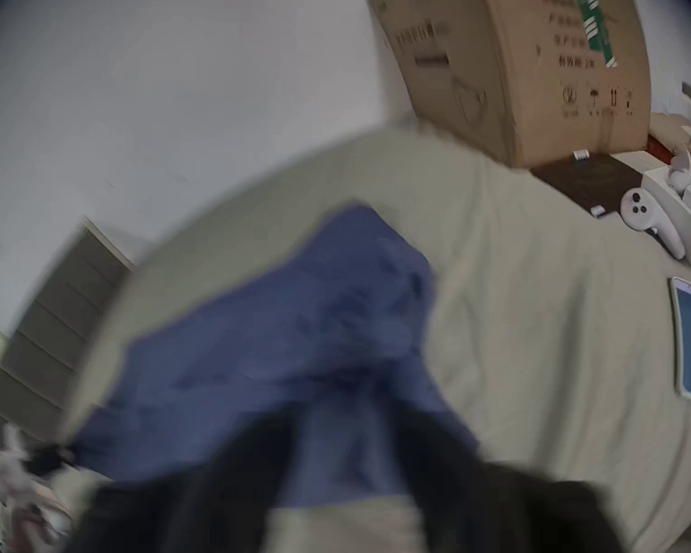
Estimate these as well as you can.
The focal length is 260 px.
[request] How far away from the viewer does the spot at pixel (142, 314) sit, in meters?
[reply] 0.527 m
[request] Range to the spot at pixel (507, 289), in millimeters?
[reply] 244 mm
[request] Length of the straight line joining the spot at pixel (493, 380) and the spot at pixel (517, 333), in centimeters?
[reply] 5.5 cm
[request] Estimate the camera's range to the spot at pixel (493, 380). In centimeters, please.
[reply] 19.1 cm
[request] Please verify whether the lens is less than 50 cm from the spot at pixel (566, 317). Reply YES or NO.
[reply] YES
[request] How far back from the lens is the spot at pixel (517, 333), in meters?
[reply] 0.210 m
